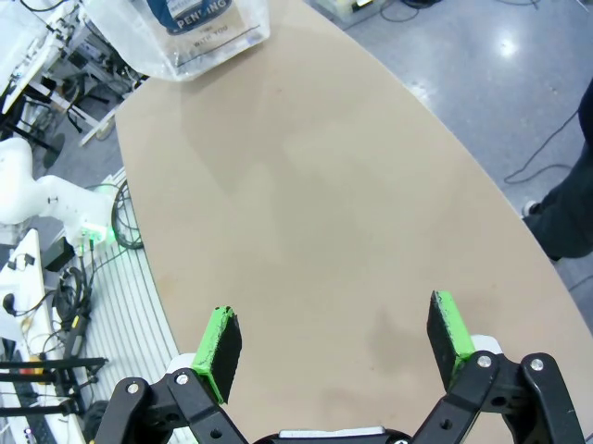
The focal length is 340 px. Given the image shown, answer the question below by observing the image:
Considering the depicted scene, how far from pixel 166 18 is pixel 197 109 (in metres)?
0.226

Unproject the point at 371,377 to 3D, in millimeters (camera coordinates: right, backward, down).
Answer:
(108, -449, 218)

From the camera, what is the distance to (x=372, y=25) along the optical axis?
157.9 cm

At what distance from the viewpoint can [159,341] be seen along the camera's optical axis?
0.715 metres

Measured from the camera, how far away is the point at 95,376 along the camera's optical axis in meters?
0.742

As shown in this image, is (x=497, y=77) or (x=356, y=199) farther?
(x=497, y=77)

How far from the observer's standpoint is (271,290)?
20.97 inches

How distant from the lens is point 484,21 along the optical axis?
4.543 ft

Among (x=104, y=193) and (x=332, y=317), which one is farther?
(x=104, y=193)

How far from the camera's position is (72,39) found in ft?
4.321

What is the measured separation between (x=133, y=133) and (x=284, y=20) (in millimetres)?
471

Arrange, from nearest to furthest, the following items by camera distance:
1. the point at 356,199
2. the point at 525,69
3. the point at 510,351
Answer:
the point at 510,351 → the point at 356,199 → the point at 525,69

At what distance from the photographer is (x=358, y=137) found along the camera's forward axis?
56.6 centimetres

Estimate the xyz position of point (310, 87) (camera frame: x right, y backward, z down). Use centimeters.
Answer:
(2.7, -62.9, -28.3)

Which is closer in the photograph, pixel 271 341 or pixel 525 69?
pixel 271 341

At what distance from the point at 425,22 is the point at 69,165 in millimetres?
2690

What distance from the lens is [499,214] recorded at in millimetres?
455

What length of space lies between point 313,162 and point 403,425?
1.486 feet

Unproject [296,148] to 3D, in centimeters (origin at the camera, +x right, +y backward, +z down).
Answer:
(-0.3, -59.6, -14.6)

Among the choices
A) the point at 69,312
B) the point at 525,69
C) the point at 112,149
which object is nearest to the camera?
the point at 69,312

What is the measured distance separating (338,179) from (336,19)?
5.225 ft

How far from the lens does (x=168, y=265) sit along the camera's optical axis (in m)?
0.609

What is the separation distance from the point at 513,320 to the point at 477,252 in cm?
11.8
